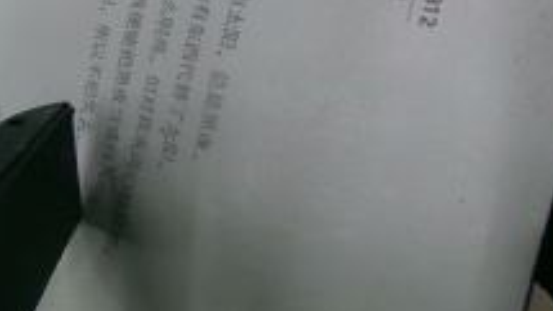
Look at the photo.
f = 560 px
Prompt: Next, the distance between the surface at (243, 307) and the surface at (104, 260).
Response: 2.4 cm.

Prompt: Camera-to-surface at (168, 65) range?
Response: 9.0 cm.

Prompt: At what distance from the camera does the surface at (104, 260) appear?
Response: 9.2 cm.

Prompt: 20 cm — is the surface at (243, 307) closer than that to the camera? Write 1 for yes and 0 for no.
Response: 1

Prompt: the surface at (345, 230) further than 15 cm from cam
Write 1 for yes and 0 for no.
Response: 0

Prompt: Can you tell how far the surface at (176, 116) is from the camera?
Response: 8.9 cm.

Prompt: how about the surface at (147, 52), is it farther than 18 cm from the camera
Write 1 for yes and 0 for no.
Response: 0

